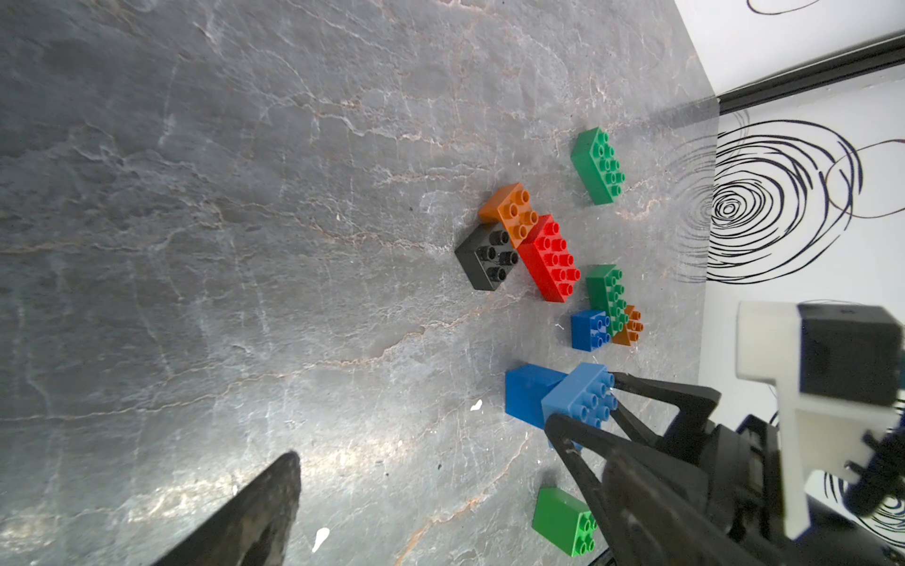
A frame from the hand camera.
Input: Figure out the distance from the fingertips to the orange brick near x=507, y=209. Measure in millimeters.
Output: about 155 mm
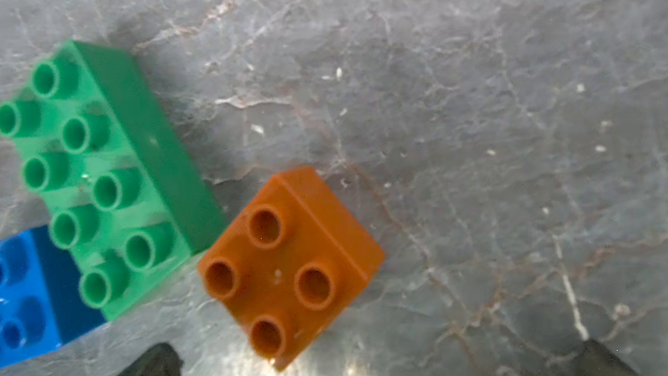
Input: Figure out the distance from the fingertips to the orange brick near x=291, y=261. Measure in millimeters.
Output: about 31 mm
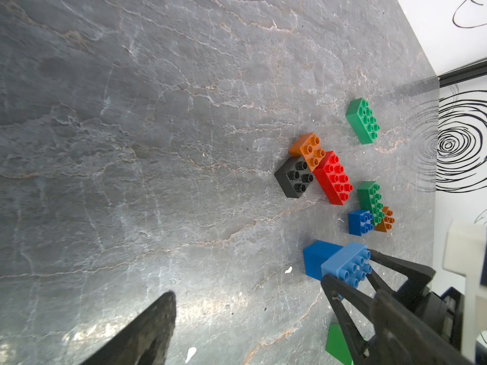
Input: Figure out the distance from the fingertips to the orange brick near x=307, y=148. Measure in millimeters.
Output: about 163 mm
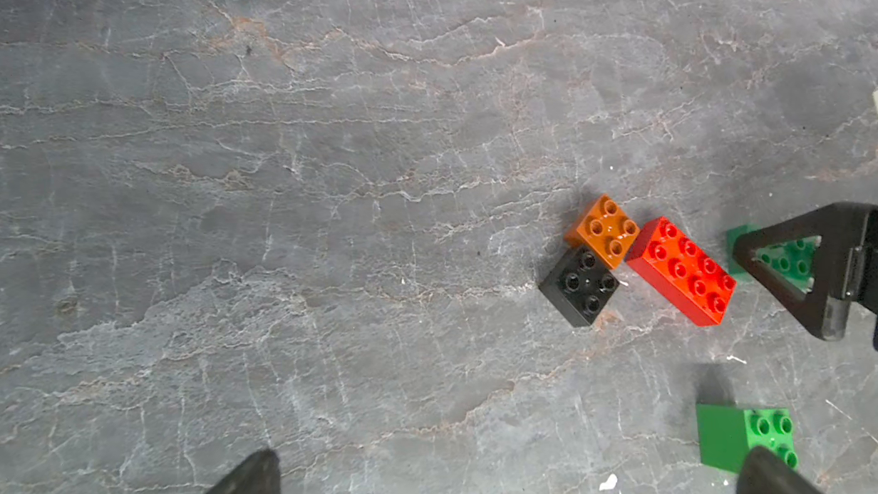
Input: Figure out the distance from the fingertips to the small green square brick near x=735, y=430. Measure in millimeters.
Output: about 222 mm
